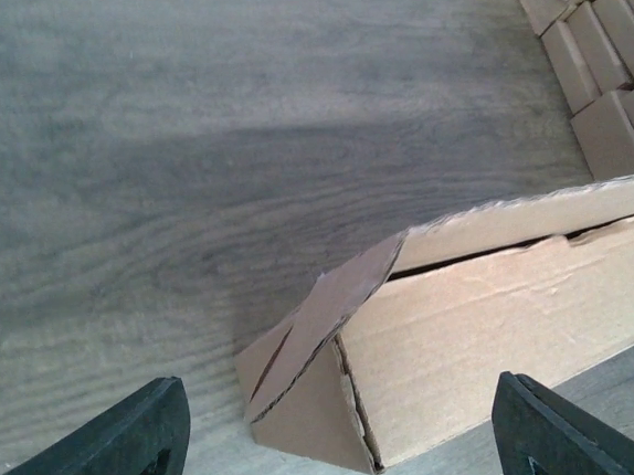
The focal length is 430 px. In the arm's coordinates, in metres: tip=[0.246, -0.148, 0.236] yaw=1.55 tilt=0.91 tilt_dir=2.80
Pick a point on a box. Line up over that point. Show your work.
Box: pixel (545, 286)
Spot straight below the gripper: (218, 423)
Gap right in the image ≈ 0.117 m
Gap up in the image ≈ 0.053 m
Image right, in the arm's axes = (cos(yaw), sin(yaw)) = (cos(1.55), sin(1.55)) = (0.021, 1.000)
Image up, in the arm's axes = (-sin(yaw), cos(yaw)) = (-1.000, 0.021)
Move = gap right × image right + gap up × image up = 0.117 × (0.021, 1.000) + 0.053 × (-1.000, 0.021) = (-0.051, 0.118) m
Goal = tip + move = (0.246, -0.148) + (-0.051, 0.118) = (0.195, -0.030) m
Length of the move = √((-0.051)² + 0.118²) = 0.129 m
Already lined up (within 0.02 m)? 0.129 ≥ 0.02, so no
